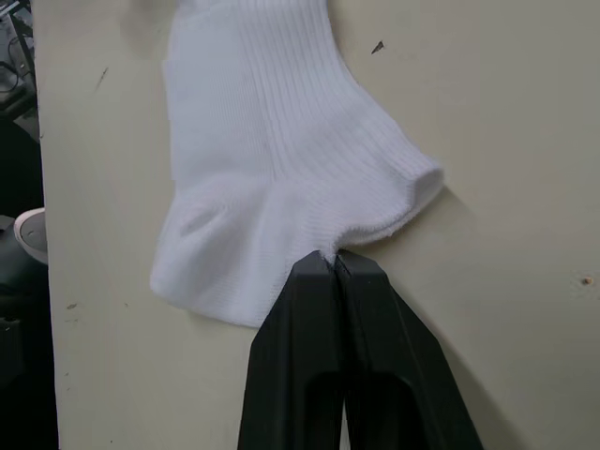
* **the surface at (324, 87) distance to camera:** 13.7 centimetres
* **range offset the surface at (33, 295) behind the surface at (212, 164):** 14.7 centimetres
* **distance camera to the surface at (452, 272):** 9.8 centimetres
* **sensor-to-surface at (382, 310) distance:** 6.8 centimetres
